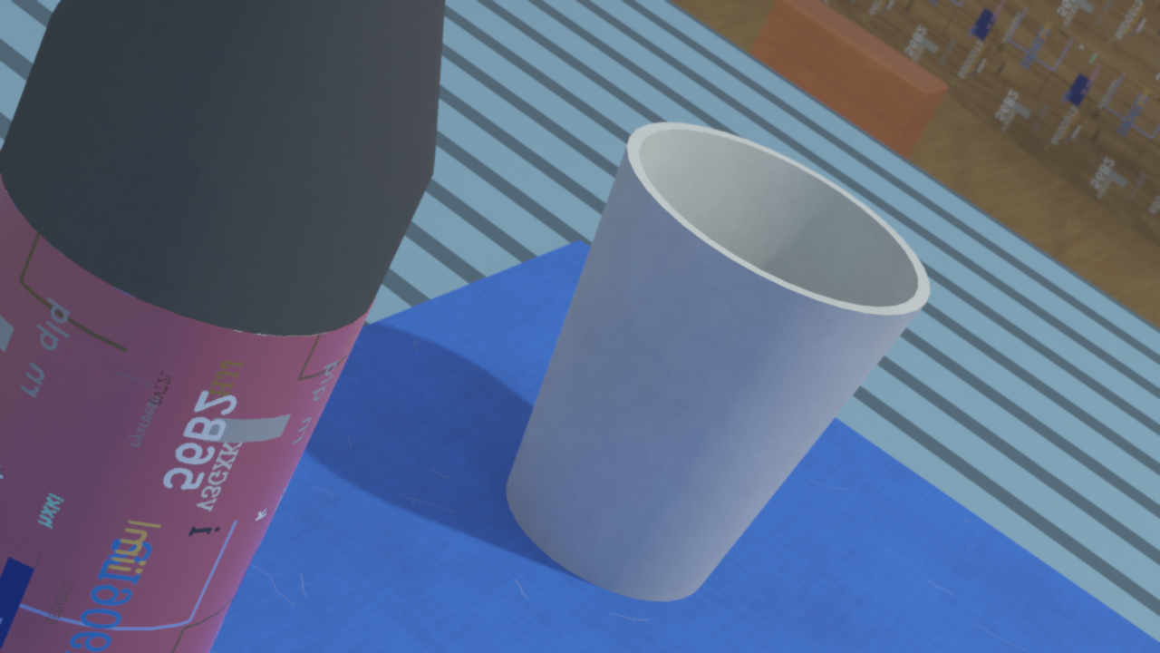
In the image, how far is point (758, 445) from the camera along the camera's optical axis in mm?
506

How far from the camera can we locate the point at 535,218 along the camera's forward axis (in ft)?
2.276

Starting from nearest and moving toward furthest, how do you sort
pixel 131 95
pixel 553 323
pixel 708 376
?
pixel 131 95 < pixel 708 376 < pixel 553 323

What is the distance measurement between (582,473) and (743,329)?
0.189ft

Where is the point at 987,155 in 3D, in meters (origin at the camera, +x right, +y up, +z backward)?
(0.656, 0.275, -3.618)

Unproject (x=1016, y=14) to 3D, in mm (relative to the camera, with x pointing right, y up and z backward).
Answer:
(720, 514, -3711)

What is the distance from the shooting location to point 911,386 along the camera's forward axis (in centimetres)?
71.2

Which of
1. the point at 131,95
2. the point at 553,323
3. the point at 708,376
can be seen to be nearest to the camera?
the point at 131,95

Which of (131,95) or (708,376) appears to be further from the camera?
(708,376)

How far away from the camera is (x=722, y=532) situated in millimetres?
526

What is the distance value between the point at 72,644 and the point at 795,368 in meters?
0.199

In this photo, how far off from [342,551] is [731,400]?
0.092m

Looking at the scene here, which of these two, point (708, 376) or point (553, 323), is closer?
point (708, 376)

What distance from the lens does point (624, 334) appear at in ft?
1.643

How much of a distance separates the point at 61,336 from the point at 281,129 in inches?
1.79

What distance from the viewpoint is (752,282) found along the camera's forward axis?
1.575ft

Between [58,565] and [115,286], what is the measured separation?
4.8 cm

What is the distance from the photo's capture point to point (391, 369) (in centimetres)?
57.2

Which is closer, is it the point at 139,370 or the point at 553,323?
the point at 139,370

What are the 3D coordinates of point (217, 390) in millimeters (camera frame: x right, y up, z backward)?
(-52, -9, -324)

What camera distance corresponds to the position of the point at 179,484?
332 mm

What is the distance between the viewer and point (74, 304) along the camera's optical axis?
31.7 cm

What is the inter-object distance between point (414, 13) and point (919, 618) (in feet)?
1.038
